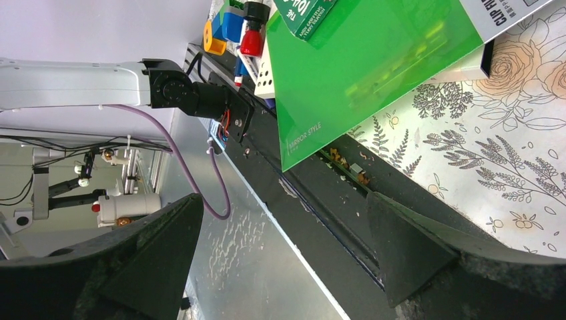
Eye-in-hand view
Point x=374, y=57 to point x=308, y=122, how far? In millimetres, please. Approximately 94 mm.
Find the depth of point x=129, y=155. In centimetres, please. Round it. About 128 cm.
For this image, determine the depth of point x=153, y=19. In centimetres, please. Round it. 68 cm or so.
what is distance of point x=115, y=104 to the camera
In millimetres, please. It's roughly 433 mm from the lens.
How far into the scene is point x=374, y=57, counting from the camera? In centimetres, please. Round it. I'd say 27 cm.
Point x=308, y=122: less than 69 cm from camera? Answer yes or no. yes
